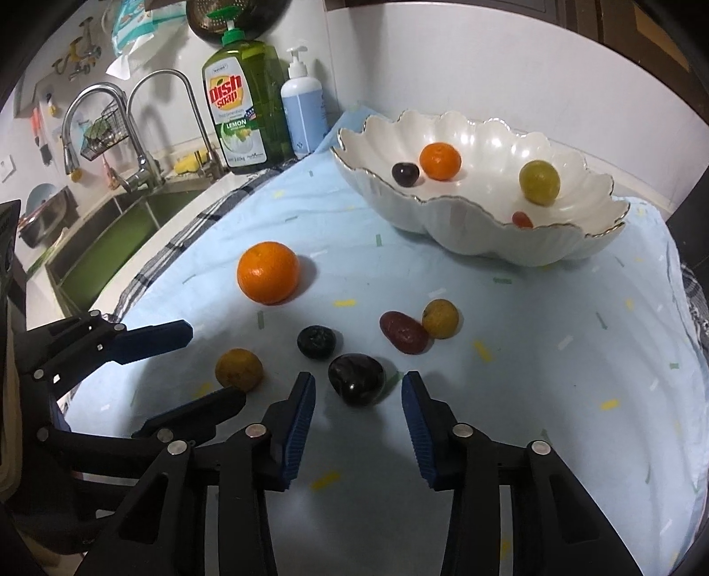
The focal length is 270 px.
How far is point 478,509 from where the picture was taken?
0.143ft

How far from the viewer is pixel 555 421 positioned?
0.365 ft

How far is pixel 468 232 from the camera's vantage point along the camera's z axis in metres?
0.145

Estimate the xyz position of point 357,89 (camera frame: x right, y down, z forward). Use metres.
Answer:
(-0.002, -0.325, 0.318)

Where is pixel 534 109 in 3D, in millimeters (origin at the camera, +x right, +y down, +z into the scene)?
(240, -267, 242)

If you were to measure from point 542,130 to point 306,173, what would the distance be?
34.1cm

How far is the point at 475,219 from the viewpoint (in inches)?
5.15

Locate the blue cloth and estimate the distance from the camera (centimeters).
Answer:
[554, 399], 11.9 centimeters

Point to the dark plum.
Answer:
(357, 379)

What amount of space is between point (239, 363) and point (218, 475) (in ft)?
0.273

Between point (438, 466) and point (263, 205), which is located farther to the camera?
point (263, 205)

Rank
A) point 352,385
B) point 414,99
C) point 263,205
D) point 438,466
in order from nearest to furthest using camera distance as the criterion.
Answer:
point 438,466 → point 352,385 → point 263,205 → point 414,99

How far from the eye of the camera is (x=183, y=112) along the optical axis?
1.367ft

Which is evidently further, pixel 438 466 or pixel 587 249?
pixel 587 249

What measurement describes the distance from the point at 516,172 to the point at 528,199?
6.0 centimetres

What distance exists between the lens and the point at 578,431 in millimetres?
103

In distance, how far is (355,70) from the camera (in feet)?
0.962

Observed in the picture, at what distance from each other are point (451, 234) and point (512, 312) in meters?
0.066

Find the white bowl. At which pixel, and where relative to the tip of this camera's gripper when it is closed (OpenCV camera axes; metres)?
(488, 242), offset (0.076, -0.074, 0.018)

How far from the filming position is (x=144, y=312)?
0.626ft
